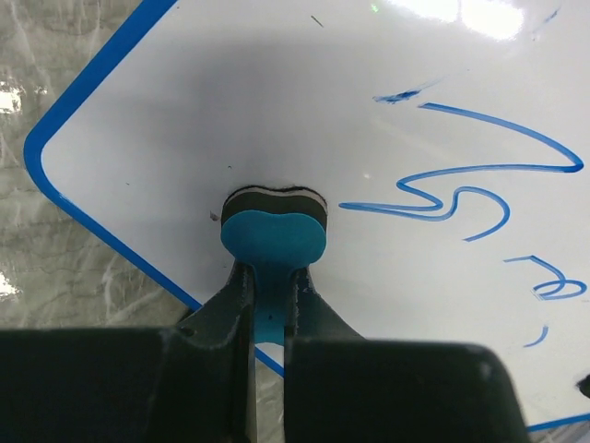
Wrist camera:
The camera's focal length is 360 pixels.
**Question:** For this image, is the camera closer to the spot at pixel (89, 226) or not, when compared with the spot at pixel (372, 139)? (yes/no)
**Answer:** no

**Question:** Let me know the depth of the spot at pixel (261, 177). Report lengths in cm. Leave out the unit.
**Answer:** 13

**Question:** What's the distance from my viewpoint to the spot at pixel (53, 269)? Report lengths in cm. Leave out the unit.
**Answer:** 16

